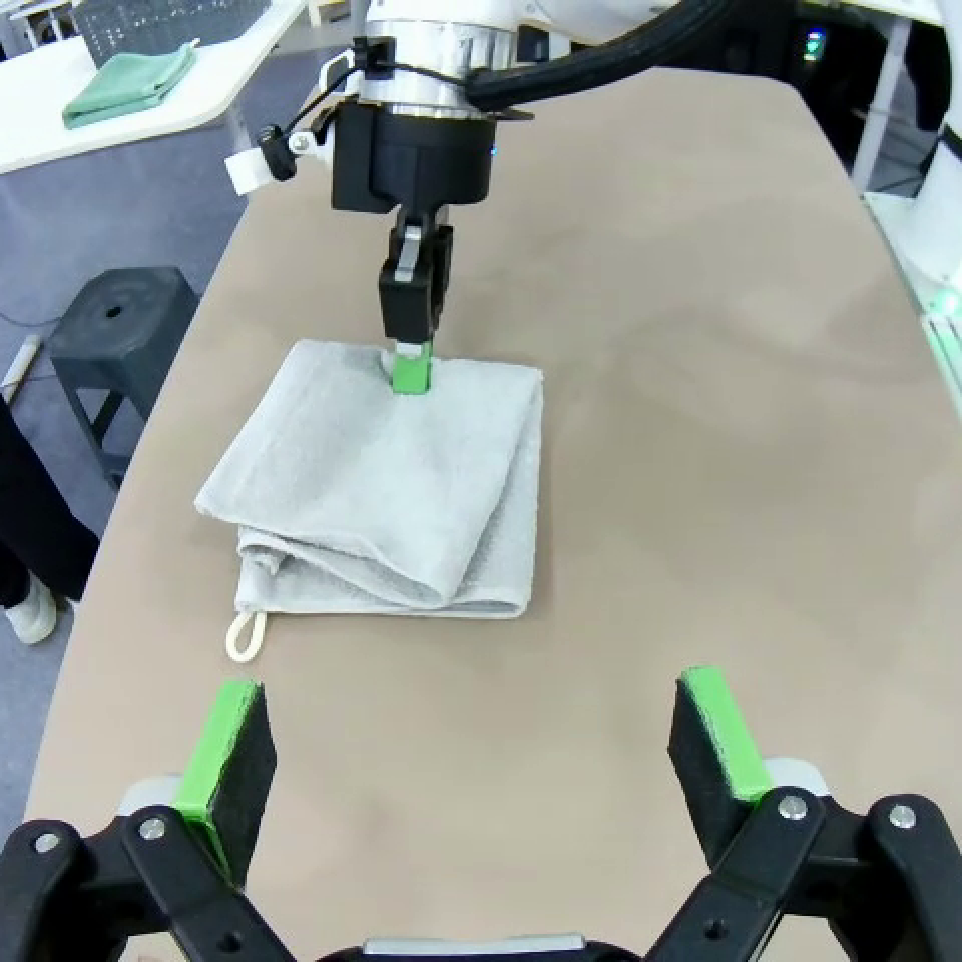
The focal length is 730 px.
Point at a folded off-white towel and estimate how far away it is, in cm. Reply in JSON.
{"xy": [395, 471], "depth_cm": 42.8}
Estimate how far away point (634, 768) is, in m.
0.345
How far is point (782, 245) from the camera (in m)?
0.567
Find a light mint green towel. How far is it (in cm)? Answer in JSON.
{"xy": [125, 83], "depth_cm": 84.0}
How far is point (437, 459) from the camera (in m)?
0.432
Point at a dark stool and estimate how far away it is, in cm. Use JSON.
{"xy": [115, 341], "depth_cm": 125.5}
